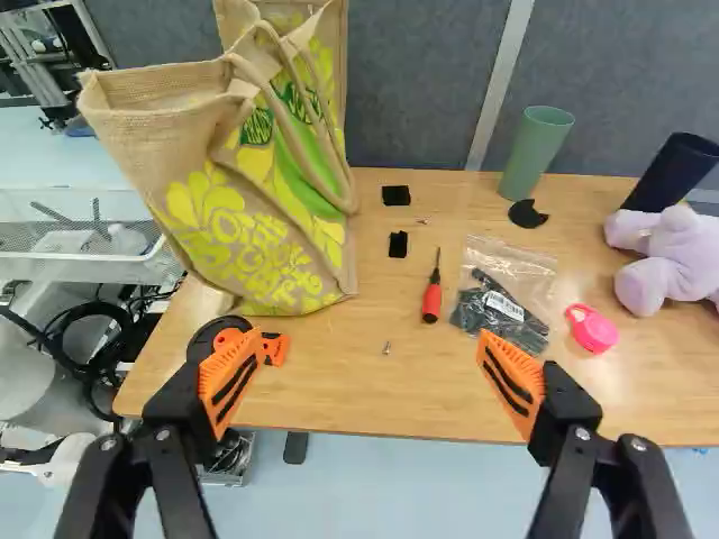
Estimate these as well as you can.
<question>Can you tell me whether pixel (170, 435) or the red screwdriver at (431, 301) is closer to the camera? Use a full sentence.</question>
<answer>In the comparison between pixel (170, 435) and the red screwdriver at (431, 301), the closer to the camera is pixel (170, 435).</answer>
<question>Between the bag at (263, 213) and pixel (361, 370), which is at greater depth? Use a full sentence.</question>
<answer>For the bag at (263, 213) versus pixel (361, 370), the deeper object is pixel (361, 370).</answer>
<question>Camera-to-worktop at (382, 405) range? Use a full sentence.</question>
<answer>The worktop at (382, 405) has a depth from the camera of 33.5 cm.</answer>
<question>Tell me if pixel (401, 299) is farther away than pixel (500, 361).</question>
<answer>yep</answer>
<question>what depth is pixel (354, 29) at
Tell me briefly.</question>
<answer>Measured from the camera, pixel (354, 29) is 51.1 cm away.</answer>
